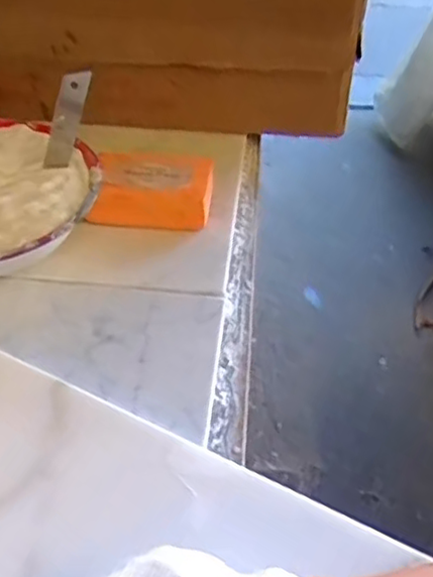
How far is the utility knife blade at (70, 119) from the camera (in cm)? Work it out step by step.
Endpoints: (78, 71), (53, 168)
True size ≈ 7.1 cm
Apparent size = √((78 − 53)² + (168 − 71)²) = 100 px
Focal length ≈ 690 px
Distance from the camera = focal length × true size ÷ apparent size = 690 × 7.1 ÷ 100 = 49.0 cm
